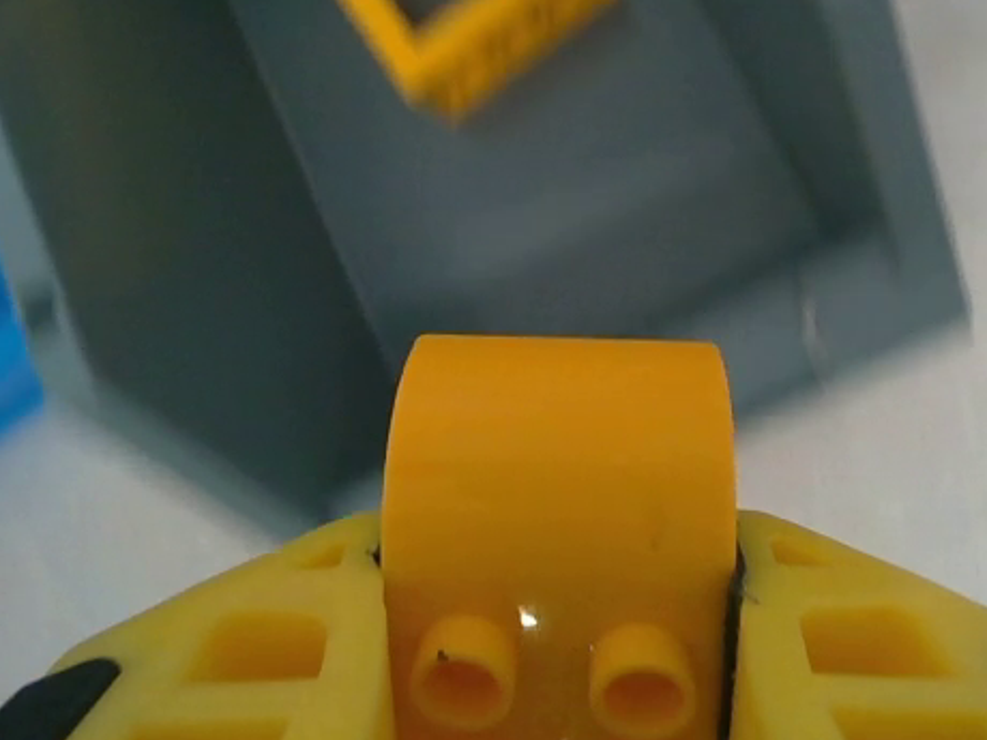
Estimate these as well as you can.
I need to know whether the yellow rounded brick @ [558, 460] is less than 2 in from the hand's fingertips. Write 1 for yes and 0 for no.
1
